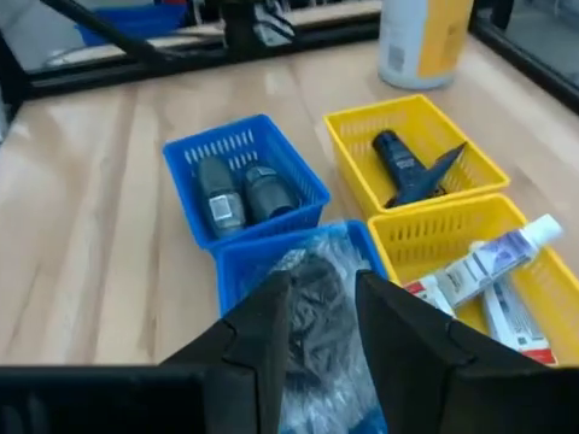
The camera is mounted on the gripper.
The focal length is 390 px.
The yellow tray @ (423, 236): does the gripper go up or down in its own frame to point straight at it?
down
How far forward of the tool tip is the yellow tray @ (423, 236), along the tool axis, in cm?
about 19.5 centimeters
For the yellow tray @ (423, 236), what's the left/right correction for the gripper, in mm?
right 102 millimeters
